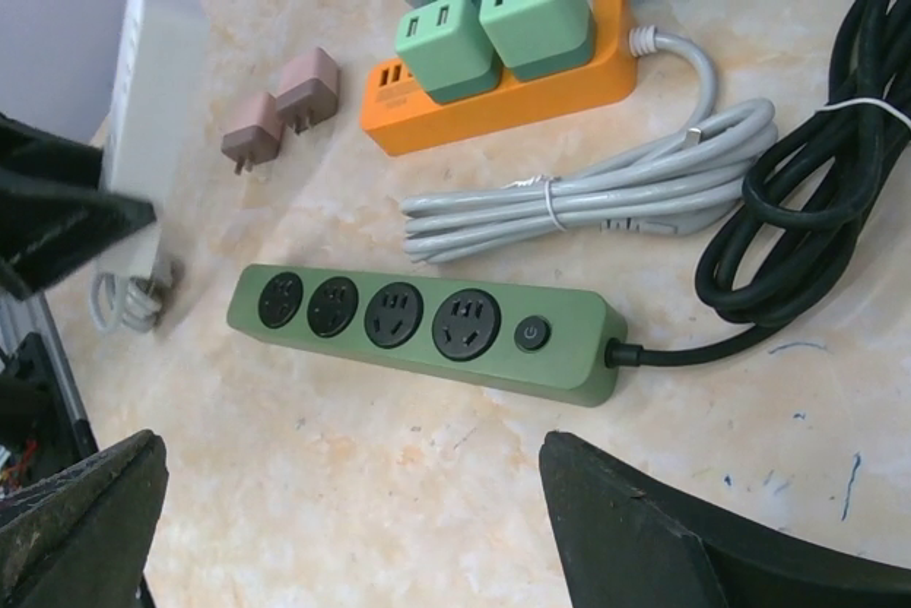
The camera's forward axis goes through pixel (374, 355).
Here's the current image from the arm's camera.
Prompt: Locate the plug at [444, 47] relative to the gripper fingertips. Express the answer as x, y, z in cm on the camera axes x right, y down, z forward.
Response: 3.9, -17.2, 16.1

